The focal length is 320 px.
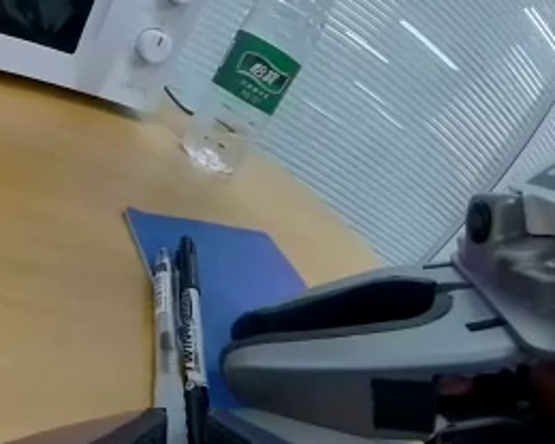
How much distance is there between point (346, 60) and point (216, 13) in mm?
351

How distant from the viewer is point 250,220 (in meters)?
0.34

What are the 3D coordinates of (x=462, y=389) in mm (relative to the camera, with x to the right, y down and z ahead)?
(62, 51, 95)

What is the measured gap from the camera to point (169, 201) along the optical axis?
262mm

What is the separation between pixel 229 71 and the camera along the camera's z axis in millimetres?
358

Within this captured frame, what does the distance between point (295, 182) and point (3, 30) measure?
535 mm

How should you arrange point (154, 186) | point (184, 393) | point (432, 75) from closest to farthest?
point (184, 393) < point (154, 186) < point (432, 75)

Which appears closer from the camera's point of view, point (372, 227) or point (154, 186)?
point (154, 186)

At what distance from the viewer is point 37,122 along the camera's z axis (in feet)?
0.77

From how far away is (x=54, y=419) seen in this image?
0.08 m

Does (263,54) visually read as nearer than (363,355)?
No

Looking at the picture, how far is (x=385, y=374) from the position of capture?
0.322 feet

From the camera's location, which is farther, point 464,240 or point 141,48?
point 141,48

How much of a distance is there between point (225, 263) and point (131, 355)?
0.11m

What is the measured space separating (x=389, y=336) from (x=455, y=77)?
102.0cm

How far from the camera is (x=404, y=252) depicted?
44.44 inches

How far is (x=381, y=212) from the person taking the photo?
1.05 m

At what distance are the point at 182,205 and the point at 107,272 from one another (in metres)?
0.12

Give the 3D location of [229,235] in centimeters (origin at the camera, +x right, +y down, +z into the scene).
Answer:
(-4.0, 1.2, 27.1)

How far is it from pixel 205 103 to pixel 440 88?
0.80 metres

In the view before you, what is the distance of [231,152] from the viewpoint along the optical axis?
40.2 cm

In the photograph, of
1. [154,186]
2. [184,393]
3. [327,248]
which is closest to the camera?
[184,393]

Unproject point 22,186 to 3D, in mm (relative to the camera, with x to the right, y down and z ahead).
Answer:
(-156, -26, 159)
